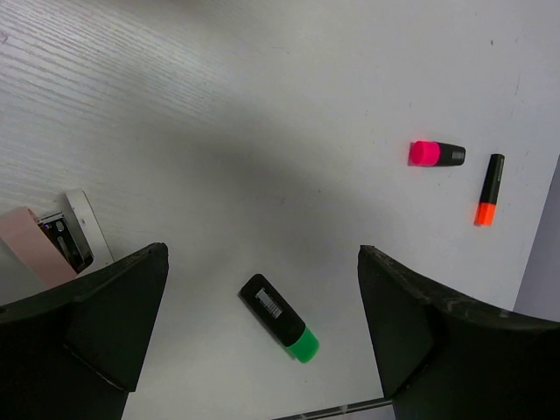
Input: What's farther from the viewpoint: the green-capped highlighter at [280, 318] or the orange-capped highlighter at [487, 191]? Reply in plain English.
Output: Looks like the orange-capped highlighter.
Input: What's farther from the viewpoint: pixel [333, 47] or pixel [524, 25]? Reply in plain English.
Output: Looks like pixel [524, 25].
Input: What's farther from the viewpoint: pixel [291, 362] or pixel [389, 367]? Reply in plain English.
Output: Looks like pixel [291, 362].
